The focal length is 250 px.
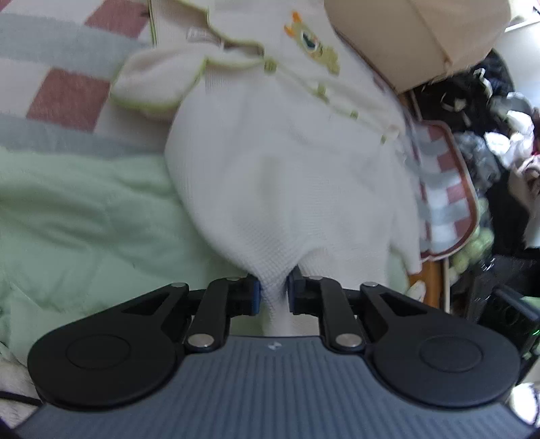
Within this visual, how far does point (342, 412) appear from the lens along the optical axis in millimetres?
40

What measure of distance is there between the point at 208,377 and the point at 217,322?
0.89 inches

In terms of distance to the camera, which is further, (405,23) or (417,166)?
(417,166)

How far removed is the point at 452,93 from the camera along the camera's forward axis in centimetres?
67.0

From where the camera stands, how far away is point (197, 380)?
0.050m

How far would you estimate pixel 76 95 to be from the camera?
13.8 centimetres

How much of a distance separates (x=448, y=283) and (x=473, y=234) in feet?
0.580

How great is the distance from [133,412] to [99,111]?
0.654ft

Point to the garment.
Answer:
[287, 176]

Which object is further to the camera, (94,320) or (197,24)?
(197,24)

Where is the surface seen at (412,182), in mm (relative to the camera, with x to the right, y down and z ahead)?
(383, -99, 616)

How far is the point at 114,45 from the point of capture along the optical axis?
16.1cm

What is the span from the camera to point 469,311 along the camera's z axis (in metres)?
0.607

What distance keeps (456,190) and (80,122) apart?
37.74 inches

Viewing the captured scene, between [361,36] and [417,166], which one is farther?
[417,166]

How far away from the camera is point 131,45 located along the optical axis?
173 mm

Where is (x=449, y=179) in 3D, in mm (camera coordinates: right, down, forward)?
(621, -139, 730)

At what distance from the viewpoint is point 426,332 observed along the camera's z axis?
0.062 meters
